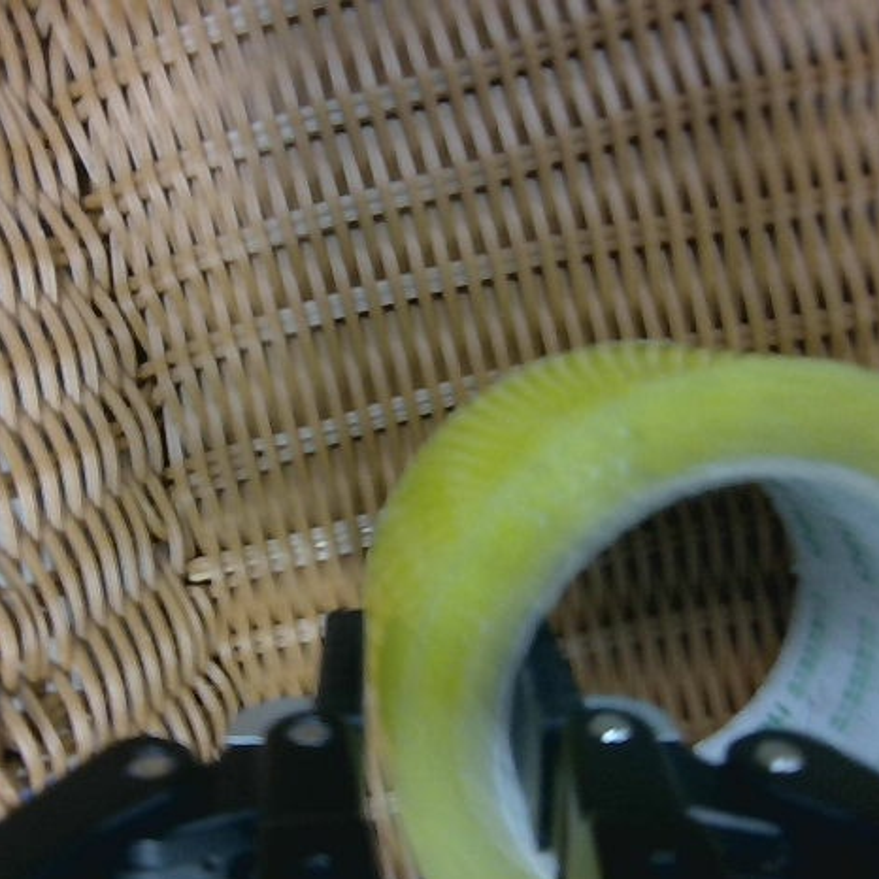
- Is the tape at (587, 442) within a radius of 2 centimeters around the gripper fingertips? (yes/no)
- no
